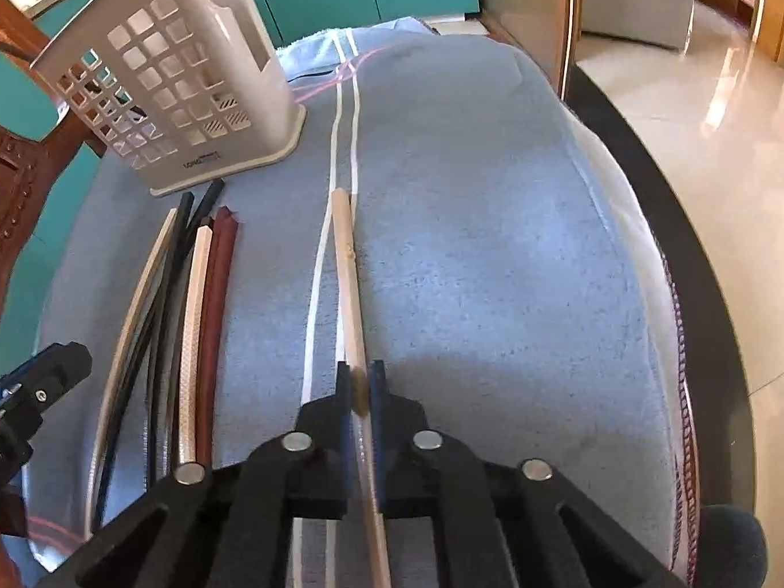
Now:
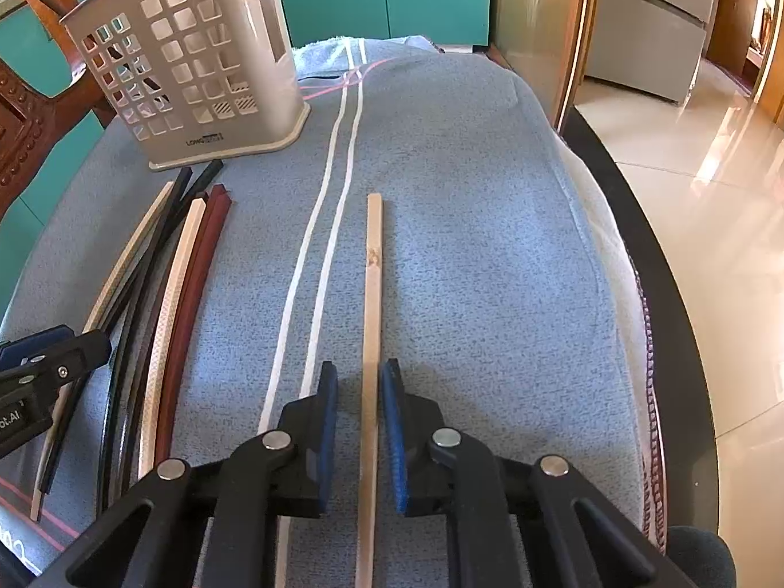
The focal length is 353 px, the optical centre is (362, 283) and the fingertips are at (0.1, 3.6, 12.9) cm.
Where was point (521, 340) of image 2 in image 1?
[551, 349]
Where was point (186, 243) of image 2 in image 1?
[198, 272]
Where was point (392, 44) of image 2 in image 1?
[381, 31]
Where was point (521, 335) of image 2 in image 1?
[551, 343]
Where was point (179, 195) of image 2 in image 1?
[184, 222]
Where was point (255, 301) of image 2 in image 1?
[277, 331]
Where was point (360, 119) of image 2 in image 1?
[359, 117]
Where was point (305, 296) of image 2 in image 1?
[326, 322]
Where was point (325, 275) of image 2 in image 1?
[344, 297]
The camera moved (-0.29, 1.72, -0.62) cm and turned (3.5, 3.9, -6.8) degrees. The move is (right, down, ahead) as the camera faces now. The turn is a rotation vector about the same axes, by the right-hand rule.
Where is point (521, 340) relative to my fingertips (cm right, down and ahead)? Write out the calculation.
In image 1: (551, 349)
Lens distortion: too large to triangulate
Depth ≈ 12.4 cm
Right of the camera ≈ 6.1 cm
Down from the camera ≈ 2.2 cm
From the fingertips = (right, down, depth) - fingertips = (6.1, 2.2, 12.4) - (0.1, 3.6, 12.9) = (6.0, -1.4, -0.5) cm
Between the fingers? no
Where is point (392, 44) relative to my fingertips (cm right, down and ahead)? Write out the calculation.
In image 1: (381, 31)
Lens distortion: too large to triangulate
Depth ≈ 24.9 cm
Right of the camera ≈ 2.5 cm
Down from the camera ≈ -20.3 cm
From the fingertips = (right, down, depth) - fingertips = (2.5, -20.3, 24.9) - (0.1, 3.6, 12.9) = (2.4, -23.9, 12.0) cm
Between the fingers? no
